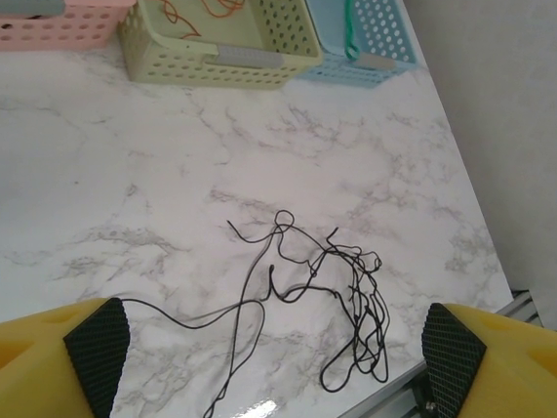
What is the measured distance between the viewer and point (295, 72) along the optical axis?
0.458 m

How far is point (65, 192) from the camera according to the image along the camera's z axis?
0.318 m

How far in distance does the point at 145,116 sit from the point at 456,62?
69.5 centimetres

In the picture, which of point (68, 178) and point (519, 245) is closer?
point (68, 178)

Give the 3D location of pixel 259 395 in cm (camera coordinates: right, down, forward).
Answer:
(-1.8, 17.9, 36.8)

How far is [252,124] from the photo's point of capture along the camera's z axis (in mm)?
459

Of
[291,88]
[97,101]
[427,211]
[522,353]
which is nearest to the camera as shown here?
[522,353]

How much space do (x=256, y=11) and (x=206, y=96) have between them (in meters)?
0.164

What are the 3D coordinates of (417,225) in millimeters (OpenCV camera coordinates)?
(215, 25, 594)

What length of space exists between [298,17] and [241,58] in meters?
0.139

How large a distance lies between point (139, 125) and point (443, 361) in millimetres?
356

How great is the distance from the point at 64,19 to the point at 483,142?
0.759 metres

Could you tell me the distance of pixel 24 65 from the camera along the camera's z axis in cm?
32.6

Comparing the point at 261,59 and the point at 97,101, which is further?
the point at 261,59

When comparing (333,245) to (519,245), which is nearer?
(333,245)

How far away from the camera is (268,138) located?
46.7 cm

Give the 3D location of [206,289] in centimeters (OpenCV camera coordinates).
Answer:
(-7.0, 7.7, 36.6)

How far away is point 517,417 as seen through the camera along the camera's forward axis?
0.062m

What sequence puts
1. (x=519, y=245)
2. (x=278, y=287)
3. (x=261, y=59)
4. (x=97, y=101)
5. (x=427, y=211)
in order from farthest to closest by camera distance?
(x=519, y=245)
(x=427, y=211)
(x=278, y=287)
(x=261, y=59)
(x=97, y=101)

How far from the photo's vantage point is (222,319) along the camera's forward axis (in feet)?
1.205

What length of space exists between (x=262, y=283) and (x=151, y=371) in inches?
5.41

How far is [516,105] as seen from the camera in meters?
0.722

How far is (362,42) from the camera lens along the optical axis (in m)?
0.636
